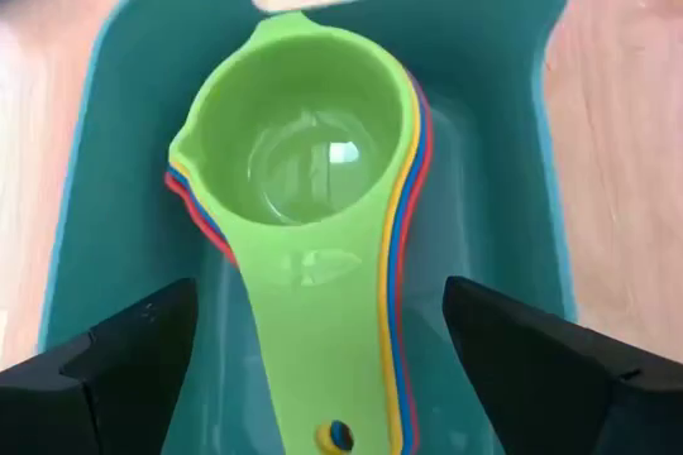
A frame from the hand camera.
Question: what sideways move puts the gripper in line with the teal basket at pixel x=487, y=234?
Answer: right by 6.8 cm

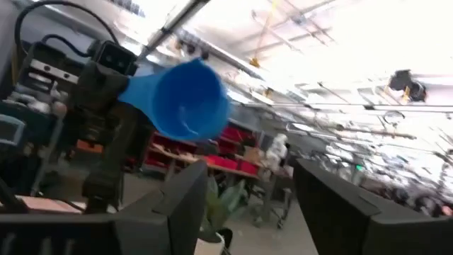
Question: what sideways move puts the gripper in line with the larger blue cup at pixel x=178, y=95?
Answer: left by 6.0 cm

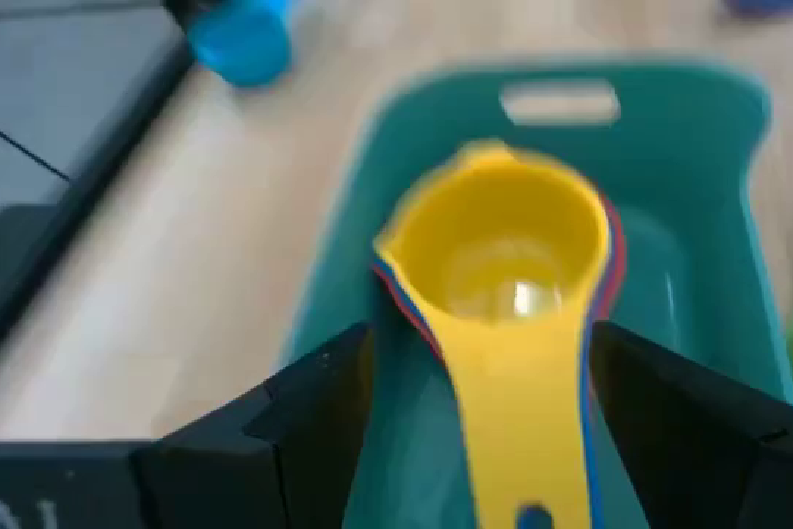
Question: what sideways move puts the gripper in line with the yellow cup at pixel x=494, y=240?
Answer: right by 1.4 cm

